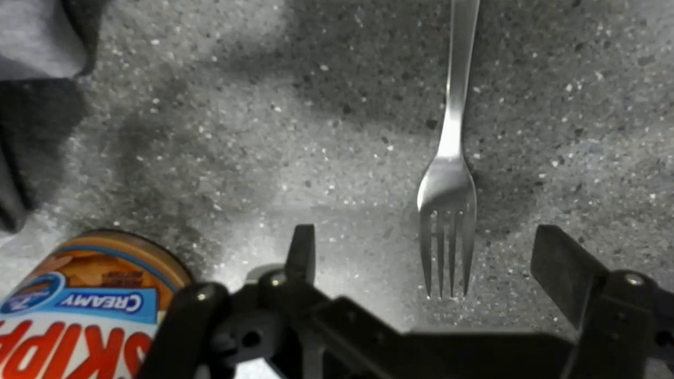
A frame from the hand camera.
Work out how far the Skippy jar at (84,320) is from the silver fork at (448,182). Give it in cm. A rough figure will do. 15cm.
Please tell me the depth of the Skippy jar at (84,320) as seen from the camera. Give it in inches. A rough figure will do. 6in.
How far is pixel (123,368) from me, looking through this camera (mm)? 154mm.
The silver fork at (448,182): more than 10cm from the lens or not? Yep.
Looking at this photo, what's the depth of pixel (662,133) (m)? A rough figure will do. 0.14m.
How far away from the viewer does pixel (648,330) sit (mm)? 86mm.
